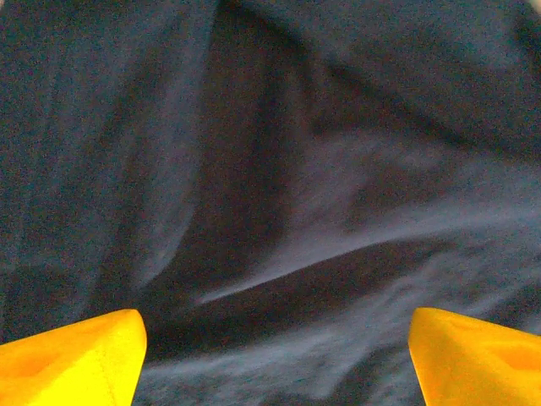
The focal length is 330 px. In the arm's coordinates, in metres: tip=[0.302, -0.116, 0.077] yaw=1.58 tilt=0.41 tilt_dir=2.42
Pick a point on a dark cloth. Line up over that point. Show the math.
Dark cloth: at (275, 177)
Where the gripper would land: (240, 262)
Error right in the image ≈ 0.016 m
Error up in the image ≈ 0.038 m
Image right, in the arm's axes = (cos(yaw), sin(yaw)) = (cos(1.58), sin(1.58)) = (-0.009, 1.000)
Image up, in the arm's axes = (-sin(yaw), cos(yaw)) = (-1.000, -0.009)
Move = error right × image right + error up × image up = 0.016 × (-0.009, 1.000) + 0.038 × (-1.000, -0.009) = (-0.038, 0.016) m
Target = tip + move = (0.302, -0.116) + (-0.038, 0.016) = (0.264, -0.100) m
Distance to move = √((-0.038)² + 0.016²) = 0.041 m
Already lined up (within 0.02 m)? 0.041 ≥ 0.02, so no
